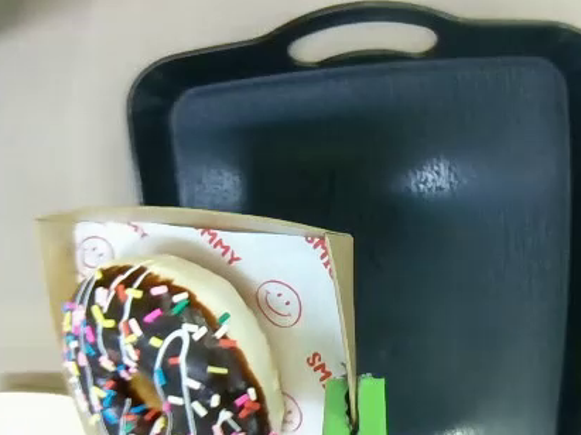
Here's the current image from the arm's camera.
<question>For this image, determine the depth of the spot at (24, 37). Use m. A rough figure will do.</question>
<answer>0.33 metres</answer>
<question>In the actual world, the spot at (24, 37) is how far from the spot at (115, 174) in m? A rough figure will do.</question>
<answer>0.13 metres</answer>
<question>How far away from the viewer does the spot at (284, 266) sit in m? A rough figure will do.</question>
<answer>0.14 metres</answer>
<question>What depth would a depth sensor at the camera report for the spot at (458, 149) in m? A rough figure will do.</question>
<answer>0.30 metres</answer>
<question>What's the distance to the spot at (146, 17) from the camera position in m? A rough figure will do.</question>
<answer>0.31 metres</answer>
<question>the spot at (115, 174) vs the spot at (113, 401), which is further away</question>
<answer>The spot at (115, 174)</answer>
